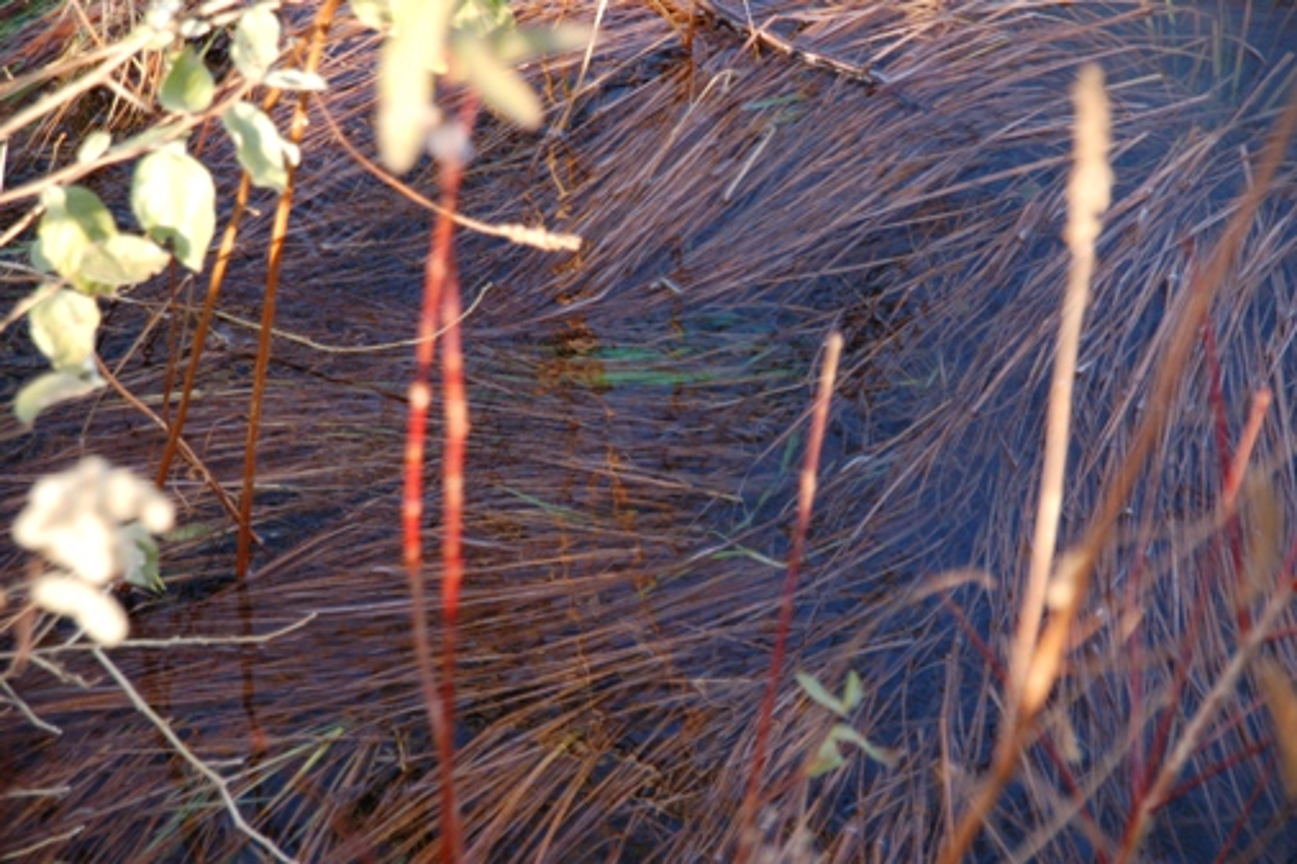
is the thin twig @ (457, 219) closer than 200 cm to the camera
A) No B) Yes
B)
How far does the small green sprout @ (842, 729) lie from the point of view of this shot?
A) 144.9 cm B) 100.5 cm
B)
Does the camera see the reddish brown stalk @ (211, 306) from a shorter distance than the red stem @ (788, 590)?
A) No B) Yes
A)
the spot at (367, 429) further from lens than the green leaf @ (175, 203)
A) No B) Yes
B)
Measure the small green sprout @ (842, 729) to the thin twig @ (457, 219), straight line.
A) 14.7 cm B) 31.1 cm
B)
